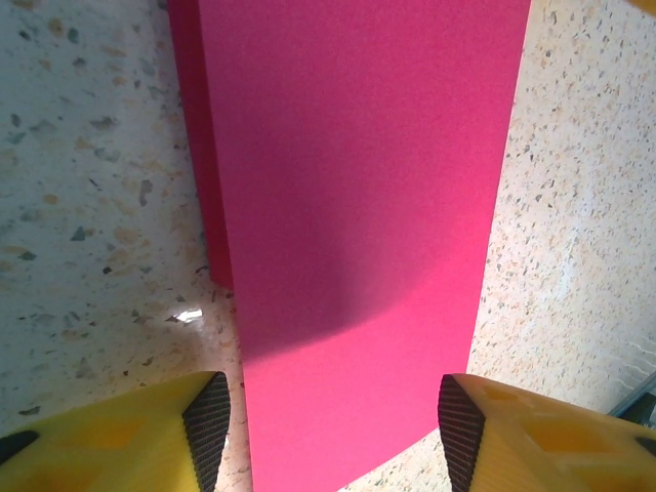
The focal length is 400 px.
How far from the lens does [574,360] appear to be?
0.844 feet

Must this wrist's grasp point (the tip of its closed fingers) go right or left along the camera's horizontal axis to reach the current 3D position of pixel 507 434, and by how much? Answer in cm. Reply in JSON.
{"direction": "right", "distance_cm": 2.7}

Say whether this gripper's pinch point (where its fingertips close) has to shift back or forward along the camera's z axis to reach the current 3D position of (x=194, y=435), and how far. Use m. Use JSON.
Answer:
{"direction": "back", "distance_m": 0.021}

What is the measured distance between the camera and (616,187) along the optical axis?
0.204 metres

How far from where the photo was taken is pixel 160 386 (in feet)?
0.260

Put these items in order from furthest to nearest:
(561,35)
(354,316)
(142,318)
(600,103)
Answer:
(600,103) → (561,35) → (354,316) → (142,318)

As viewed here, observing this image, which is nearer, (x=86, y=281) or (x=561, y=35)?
(x=86, y=281)

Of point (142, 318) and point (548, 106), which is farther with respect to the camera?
point (548, 106)

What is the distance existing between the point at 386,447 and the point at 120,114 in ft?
0.451

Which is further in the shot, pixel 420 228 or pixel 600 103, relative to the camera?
pixel 600 103

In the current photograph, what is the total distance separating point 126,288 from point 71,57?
4.3cm

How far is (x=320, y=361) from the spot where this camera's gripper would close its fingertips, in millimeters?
17

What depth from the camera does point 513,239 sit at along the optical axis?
0.531ft

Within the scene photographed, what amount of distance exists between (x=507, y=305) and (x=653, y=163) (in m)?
0.133

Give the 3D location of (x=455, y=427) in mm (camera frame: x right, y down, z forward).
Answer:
(26, 38, 82)

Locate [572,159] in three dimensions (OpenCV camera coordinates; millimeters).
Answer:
(104, -37, 168)

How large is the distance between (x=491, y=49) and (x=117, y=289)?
0.110 m

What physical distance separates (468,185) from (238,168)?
0.074 meters

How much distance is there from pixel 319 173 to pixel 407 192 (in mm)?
29

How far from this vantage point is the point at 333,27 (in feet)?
0.257

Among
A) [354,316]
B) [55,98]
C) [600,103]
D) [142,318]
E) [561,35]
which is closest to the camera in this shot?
[55,98]

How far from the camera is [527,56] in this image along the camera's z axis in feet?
0.423

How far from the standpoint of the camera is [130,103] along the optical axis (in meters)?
0.071

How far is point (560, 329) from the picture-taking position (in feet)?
0.736

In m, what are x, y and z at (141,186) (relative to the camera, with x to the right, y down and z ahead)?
(-0.036, -0.011, 0.076)

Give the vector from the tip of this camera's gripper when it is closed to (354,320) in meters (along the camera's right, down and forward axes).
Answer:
(0.006, -0.013, 0.018)

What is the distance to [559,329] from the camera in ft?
0.736
